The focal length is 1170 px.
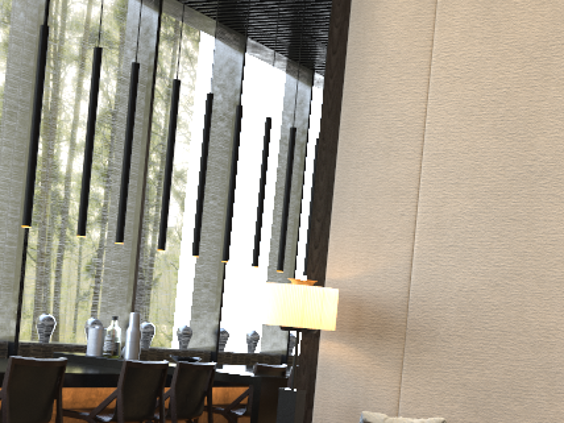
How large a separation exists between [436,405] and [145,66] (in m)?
5.58

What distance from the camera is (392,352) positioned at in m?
5.92

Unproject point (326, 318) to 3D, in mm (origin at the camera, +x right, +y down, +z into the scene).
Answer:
(217, 526, 5734)

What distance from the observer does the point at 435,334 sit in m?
5.82

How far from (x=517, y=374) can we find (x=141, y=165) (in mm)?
5456

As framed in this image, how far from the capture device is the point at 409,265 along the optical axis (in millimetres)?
5943

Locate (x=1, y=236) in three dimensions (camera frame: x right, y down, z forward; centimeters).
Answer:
(-214, 19, 885)

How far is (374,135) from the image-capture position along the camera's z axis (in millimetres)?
6129

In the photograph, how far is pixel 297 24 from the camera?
11177 millimetres

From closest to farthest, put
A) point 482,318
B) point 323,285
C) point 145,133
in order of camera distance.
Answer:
1. point 482,318
2. point 323,285
3. point 145,133

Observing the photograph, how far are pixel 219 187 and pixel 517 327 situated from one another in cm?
639

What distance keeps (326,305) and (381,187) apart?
73 cm

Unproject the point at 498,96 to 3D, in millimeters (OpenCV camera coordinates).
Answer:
(1057, -553, 5840)

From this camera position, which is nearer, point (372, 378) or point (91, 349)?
point (372, 378)

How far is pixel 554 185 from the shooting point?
5650 mm

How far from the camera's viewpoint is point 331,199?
20.4 ft

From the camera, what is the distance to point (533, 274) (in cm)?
564

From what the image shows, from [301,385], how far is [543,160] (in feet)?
5.53

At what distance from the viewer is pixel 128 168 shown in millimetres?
8159

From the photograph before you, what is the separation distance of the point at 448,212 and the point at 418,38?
914mm

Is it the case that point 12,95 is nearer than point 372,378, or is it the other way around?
point 372,378

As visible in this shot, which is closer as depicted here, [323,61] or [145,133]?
[145,133]

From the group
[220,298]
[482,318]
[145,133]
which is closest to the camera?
[482,318]
